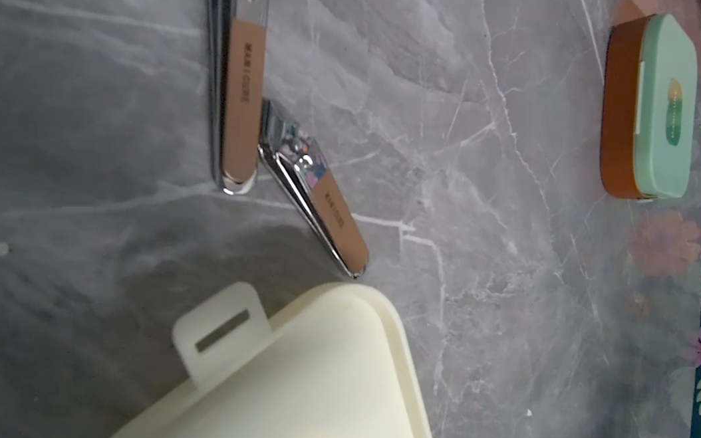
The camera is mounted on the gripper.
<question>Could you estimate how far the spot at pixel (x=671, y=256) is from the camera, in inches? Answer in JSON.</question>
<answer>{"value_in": 17.6}</answer>
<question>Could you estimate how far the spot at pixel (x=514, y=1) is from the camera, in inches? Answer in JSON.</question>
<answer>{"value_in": 8.8}</answer>
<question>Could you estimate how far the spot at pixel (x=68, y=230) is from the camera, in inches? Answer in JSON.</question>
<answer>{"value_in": 3.7}</answer>
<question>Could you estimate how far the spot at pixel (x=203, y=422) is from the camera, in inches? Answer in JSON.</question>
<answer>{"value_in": 4.2}</answer>
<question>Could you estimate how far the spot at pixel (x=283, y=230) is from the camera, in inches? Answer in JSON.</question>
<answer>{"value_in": 5.2}</answer>
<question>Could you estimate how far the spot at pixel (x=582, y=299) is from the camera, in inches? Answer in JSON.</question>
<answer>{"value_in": 11.7}</answer>
